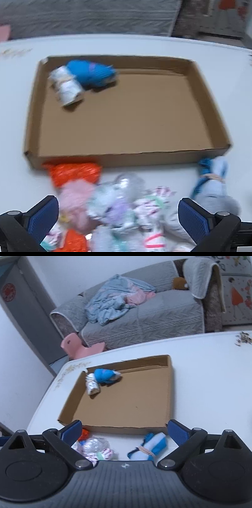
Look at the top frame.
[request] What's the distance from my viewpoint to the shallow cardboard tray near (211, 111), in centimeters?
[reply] Roughly 39.9 centimeters
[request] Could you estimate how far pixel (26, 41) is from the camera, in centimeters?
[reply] Roughly 54.4 centimeters
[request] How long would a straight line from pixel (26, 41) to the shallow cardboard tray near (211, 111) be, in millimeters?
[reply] Roughly 471 millimeters
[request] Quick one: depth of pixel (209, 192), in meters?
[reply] Roughly 0.300 meters
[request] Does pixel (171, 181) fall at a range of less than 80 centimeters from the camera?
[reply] Yes
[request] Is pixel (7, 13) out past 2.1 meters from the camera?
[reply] No
